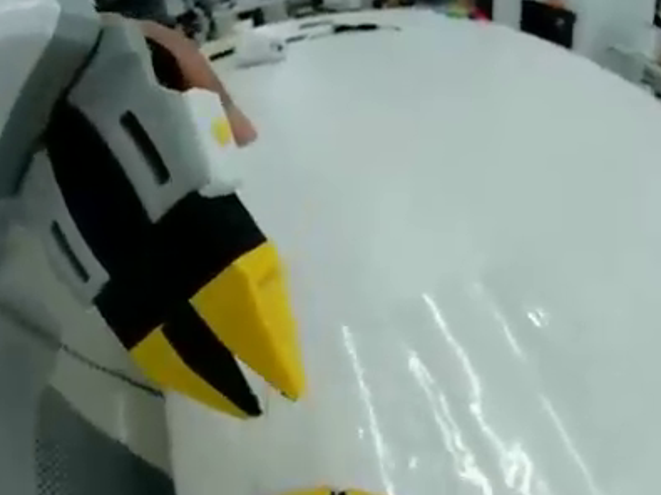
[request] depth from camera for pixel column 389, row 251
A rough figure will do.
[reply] About 0.26 meters
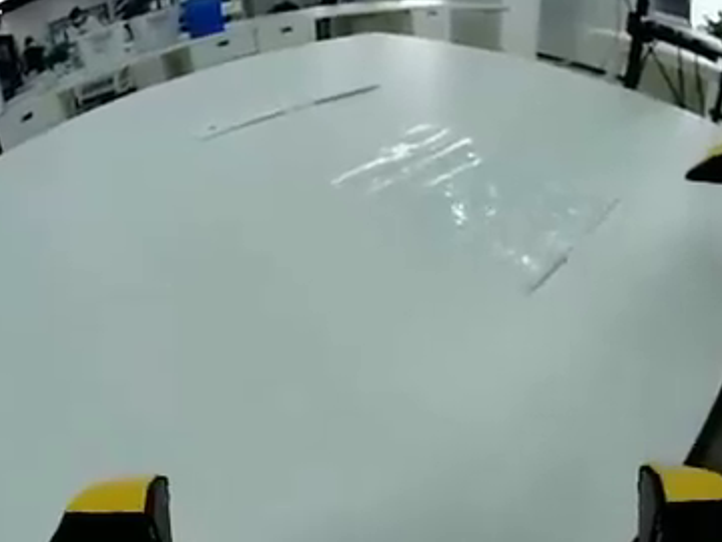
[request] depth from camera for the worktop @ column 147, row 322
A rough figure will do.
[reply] About 0.25 meters
